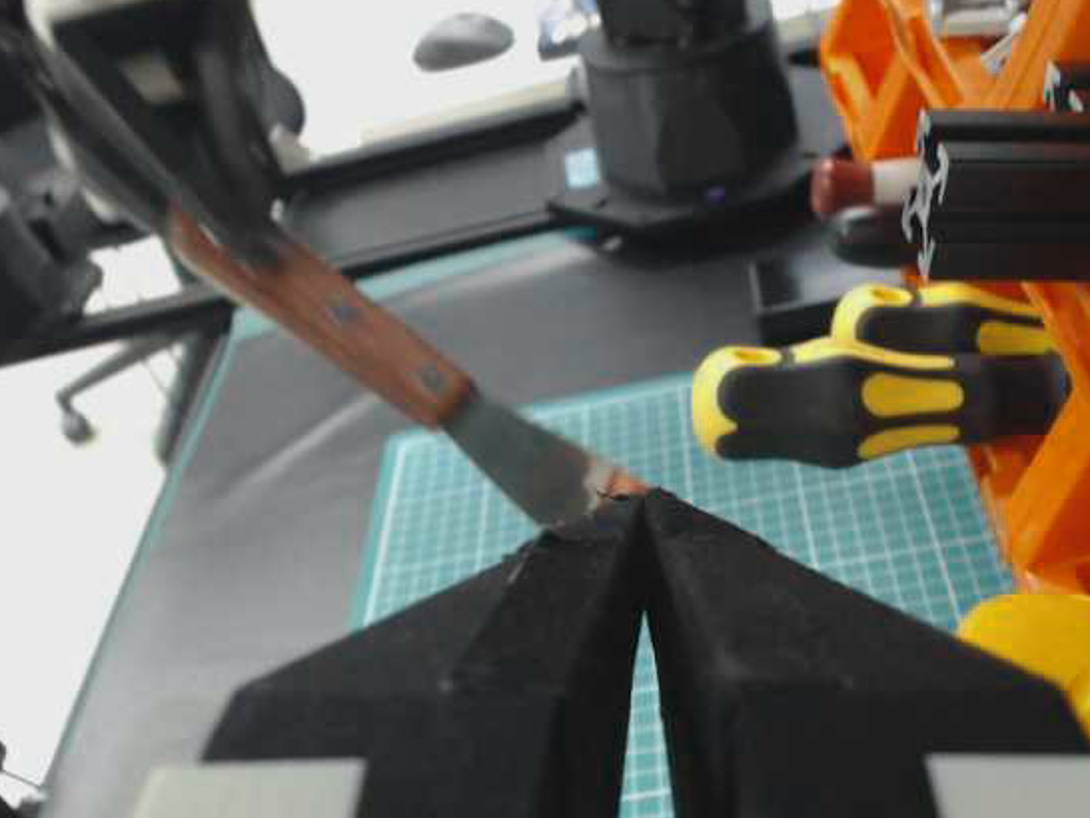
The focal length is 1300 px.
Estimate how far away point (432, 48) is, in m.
1.102
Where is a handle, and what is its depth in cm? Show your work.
Position in the image: (825, 402)
Edges: (880, 350), (880, 455)
Size in the image = 455 − 350 = 105 px
Real size ≈ 2.5 cm
Depth = focal length × real size / size in the image = 1300 × 2.5 / 105 = 31.0 cm
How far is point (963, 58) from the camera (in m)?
0.266
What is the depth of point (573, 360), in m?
0.665
